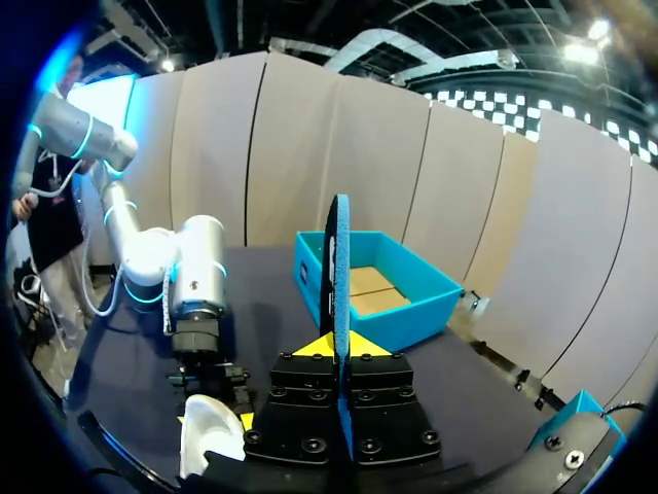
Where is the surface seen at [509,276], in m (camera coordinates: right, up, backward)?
(1.143, -0.161, -1.169)

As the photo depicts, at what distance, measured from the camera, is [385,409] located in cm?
6.2

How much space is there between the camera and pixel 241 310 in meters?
0.475

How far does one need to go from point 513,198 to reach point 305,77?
2125mm

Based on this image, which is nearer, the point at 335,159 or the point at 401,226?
the point at 335,159

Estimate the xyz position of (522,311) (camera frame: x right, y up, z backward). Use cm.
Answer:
(125.3, -40.8, -109.0)

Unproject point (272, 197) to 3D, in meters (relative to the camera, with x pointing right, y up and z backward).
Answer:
(-0.526, 0.415, -1.517)

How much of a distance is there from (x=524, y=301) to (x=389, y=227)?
1.331 meters

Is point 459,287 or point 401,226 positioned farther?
point 401,226

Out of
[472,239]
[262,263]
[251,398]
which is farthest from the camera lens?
[472,239]

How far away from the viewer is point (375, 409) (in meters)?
0.062

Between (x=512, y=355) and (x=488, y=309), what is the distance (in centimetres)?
45.9

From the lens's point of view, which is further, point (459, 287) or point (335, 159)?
point (335, 159)

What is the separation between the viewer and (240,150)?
1.254 metres

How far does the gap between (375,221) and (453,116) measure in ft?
4.106

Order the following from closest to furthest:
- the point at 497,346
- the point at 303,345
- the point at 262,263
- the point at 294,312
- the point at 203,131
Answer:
1. the point at 303,345
2. the point at 294,312
3. the point at 262,263
4. the point at 203,131
5. the point at 497,346

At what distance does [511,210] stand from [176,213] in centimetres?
311.7

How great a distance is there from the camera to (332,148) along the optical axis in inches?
63.02

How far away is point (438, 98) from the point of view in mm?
4053

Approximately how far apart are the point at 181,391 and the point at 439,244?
214.9cm

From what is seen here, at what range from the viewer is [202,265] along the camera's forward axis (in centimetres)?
29.8

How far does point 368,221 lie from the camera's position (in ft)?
6.257

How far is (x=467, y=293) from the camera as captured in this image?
2118mm
